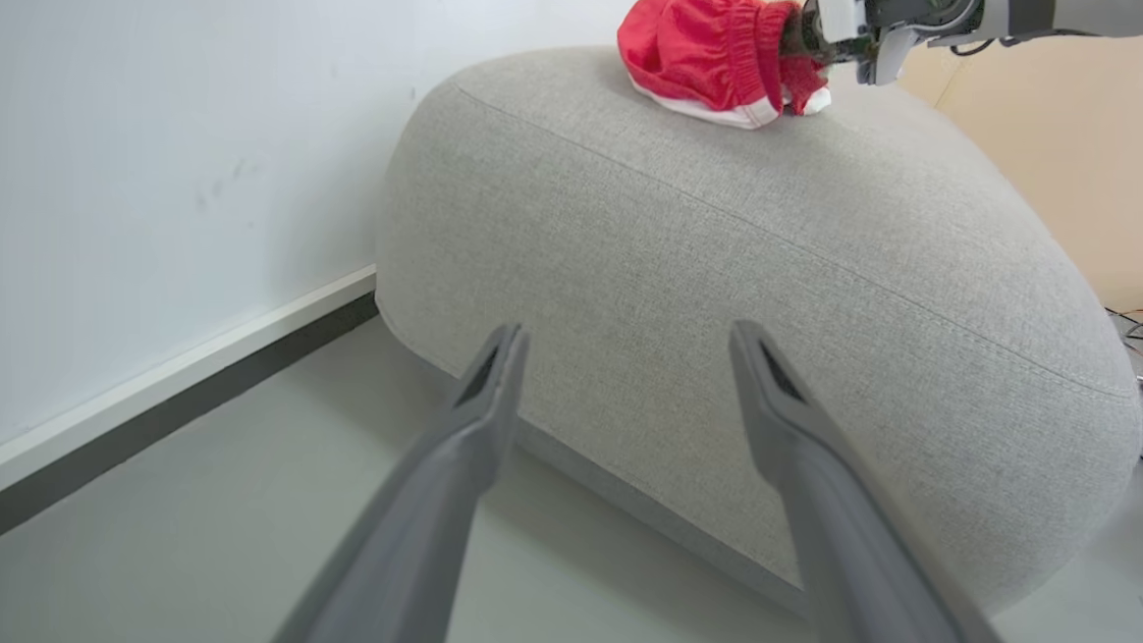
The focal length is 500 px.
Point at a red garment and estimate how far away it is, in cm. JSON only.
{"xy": [702, 48], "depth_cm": 33.0}
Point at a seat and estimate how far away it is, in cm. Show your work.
Location: (779, 266)
Opposite edges: (428, 95), (1109, 512)
Span in the image = √((1109 - 428)² + (512 - 95)²) = 799 px
Physical span ≈ 50.8 cm
Distance = focal length · physical span / span in the image = 500 · 50.8 / 799 = 31.8 cm
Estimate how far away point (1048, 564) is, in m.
0.279
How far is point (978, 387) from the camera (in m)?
0.264
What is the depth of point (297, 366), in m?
0.504
